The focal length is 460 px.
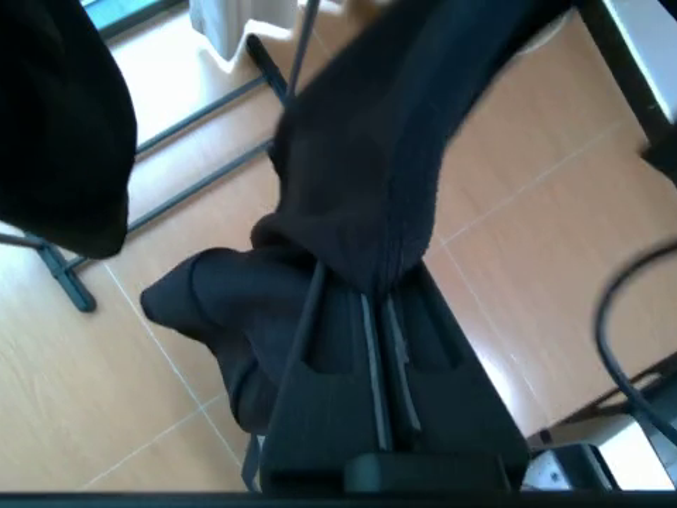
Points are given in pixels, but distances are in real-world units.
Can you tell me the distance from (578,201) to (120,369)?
1.466 meters

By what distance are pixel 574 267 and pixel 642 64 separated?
674mm

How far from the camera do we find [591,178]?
4.955ft

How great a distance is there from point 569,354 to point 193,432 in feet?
3.810

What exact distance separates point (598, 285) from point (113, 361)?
4.846 ft

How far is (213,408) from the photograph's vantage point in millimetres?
1251

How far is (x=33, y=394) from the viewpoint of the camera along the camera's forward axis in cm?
116.6

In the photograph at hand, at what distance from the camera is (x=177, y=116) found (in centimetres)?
125.3

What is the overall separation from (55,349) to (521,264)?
135.1 cm

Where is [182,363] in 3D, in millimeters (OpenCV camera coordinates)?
(-419, 295, 1241)

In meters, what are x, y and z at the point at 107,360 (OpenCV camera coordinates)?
(-0.606, 0.280, 1.205)

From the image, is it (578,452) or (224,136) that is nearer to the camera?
(578,452)

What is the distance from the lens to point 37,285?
118.3 centimetres

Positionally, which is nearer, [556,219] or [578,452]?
[578,452]

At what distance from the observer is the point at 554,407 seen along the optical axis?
1.455 m

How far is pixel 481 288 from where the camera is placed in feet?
4.666

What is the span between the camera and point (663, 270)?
1.548m

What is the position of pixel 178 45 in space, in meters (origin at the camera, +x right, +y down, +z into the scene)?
(-0.439, -0.574, 1.261)

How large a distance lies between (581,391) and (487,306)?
1.400 ft

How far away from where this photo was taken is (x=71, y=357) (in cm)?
118.8
